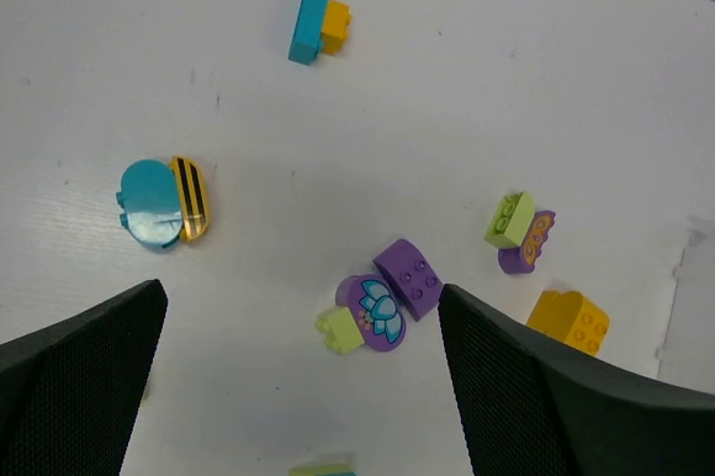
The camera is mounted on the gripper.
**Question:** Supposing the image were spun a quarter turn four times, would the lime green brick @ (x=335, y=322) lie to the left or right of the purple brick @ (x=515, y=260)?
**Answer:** left

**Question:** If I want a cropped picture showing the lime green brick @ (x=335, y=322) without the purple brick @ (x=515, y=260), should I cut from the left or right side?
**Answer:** right

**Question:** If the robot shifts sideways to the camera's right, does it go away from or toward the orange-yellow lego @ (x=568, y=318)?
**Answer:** toward

